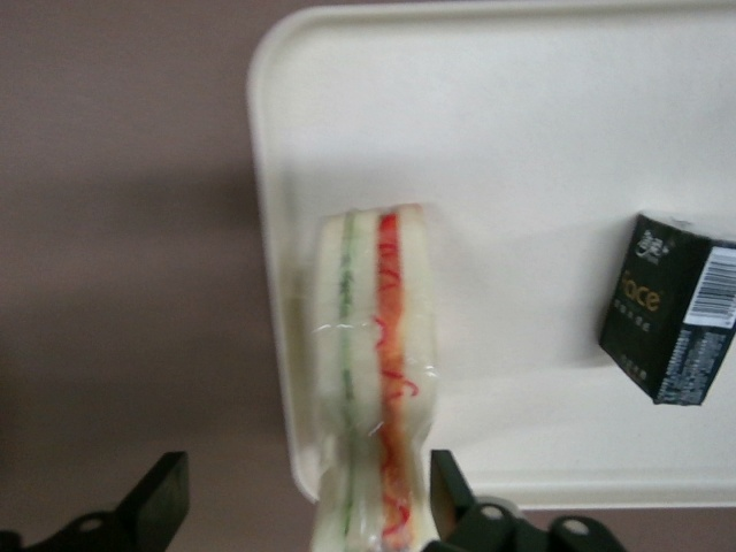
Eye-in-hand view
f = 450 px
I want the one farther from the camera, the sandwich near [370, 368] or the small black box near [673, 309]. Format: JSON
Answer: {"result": "small black box"}
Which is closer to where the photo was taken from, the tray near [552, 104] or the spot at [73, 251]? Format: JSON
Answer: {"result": "tray near [552, 104]"}
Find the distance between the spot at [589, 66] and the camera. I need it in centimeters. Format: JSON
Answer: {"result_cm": 19.4}
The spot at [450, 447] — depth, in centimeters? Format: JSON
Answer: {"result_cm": 26.4}
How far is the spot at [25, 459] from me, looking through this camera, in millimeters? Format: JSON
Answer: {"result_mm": 276}
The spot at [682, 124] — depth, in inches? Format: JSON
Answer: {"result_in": 7.9}
